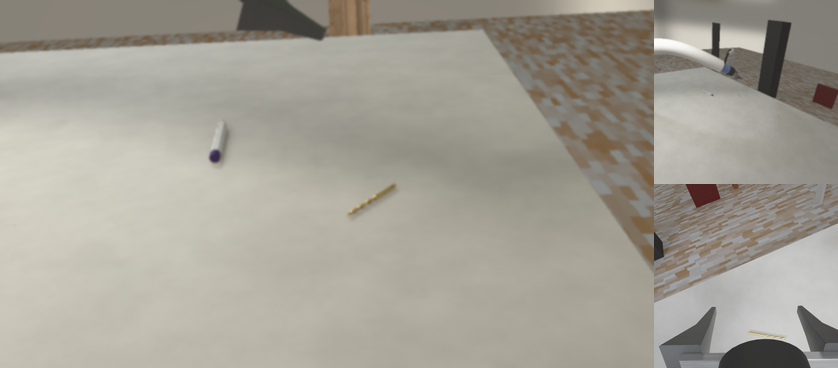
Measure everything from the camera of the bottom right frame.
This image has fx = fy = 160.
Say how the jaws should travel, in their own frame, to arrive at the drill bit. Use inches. Right by 1.0 inches, then down by 4.7 inches, then forward by 3.0 inches.
